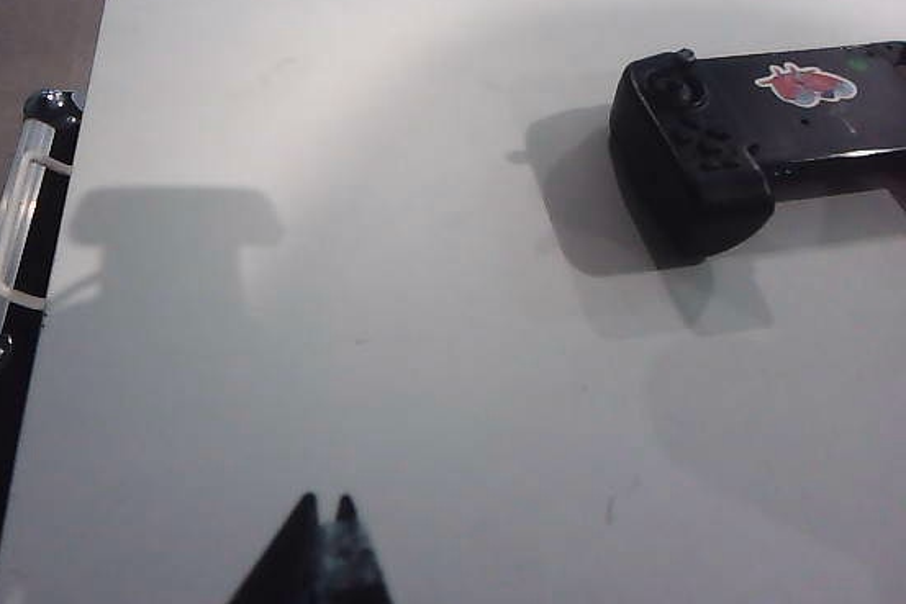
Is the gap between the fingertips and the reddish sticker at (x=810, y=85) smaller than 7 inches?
no
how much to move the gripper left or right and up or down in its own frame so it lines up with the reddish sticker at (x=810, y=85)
8.7 inches right, 1.7 inches down
